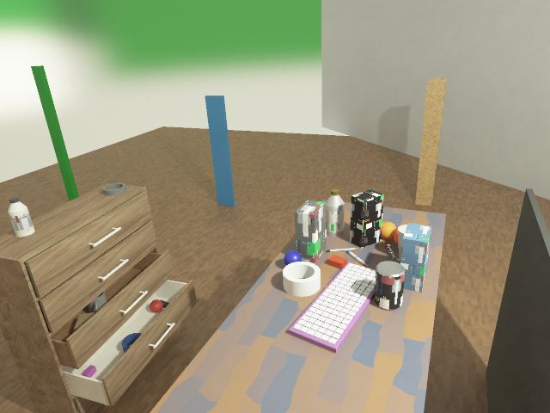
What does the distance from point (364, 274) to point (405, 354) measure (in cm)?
30.1

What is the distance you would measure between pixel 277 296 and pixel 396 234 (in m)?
0.472

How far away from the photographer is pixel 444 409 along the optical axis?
160.3 cm

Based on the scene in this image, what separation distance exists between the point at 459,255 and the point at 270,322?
204.6 cm

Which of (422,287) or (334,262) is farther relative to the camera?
(334,262)

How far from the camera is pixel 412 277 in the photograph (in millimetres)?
1099

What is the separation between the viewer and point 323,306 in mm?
1044

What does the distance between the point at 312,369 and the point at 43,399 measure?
1336mm

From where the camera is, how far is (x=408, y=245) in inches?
42.03

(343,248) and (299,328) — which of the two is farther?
(343,248)

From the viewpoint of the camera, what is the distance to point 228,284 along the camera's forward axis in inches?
97.84

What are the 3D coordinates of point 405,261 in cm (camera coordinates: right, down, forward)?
(35.9, 15.3, 109.1)

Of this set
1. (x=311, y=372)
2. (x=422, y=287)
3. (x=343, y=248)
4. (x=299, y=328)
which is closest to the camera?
(x=311, y=372)

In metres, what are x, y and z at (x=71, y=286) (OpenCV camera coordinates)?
(-0.767, 0.303, 1.491)

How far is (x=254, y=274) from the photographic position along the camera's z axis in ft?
8.422

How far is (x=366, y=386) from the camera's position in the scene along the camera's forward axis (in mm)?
825

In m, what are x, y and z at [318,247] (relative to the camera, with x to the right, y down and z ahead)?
(0.141, 0.132, 1.280)

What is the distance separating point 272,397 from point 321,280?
0.432m

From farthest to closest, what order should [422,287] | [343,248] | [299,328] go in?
1. [343,248]
2. [422,287]
3. [299,328]

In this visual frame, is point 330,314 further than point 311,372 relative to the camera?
Yes

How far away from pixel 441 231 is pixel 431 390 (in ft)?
2.452

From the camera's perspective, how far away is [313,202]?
129.1 centimetres

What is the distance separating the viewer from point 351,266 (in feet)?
3.985
